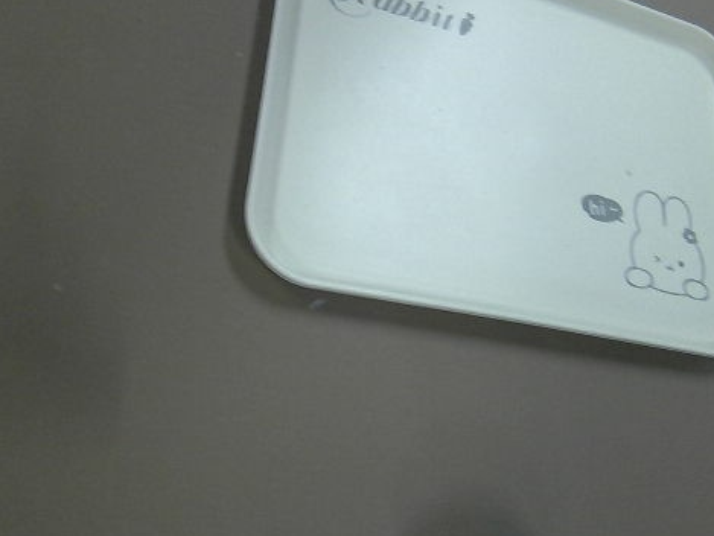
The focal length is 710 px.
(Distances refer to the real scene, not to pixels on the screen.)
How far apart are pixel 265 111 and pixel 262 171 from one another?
31 millimetres

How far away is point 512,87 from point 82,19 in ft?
0.753

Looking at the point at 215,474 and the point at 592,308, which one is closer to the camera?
the point at 215,474

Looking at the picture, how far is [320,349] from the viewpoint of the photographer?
1.055 feet

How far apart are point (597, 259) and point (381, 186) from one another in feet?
0.431

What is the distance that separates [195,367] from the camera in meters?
0.300

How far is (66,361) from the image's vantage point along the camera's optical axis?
0.926 ft

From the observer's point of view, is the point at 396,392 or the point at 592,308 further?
the point at 592,308

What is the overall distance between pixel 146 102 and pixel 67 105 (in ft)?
0.112

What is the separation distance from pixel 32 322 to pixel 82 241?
0.129 feet

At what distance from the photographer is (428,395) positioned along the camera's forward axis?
334mm

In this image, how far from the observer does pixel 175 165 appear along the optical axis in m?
0.323

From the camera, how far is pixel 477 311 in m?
0.347

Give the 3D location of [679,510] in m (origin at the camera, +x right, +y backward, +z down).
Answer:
(0.168, -0.366, 0.126)

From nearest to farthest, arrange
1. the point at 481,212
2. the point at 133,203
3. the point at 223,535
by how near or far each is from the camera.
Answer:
1. the point at 223,535
2. the point at 133,203
3. the point at 481,212

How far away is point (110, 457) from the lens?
0.911 ft

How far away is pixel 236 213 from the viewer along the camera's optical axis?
0.326m

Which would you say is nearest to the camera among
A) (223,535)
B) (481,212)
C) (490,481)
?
(223,535)

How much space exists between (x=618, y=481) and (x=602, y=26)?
276mm

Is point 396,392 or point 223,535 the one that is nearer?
point 223,535

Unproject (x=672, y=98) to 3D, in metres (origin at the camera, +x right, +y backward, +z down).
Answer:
(0.200, -0.453, -0.108)

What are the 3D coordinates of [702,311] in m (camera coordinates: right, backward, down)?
(0.200, -0.410, 0.025)

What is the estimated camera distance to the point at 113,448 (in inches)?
10.98
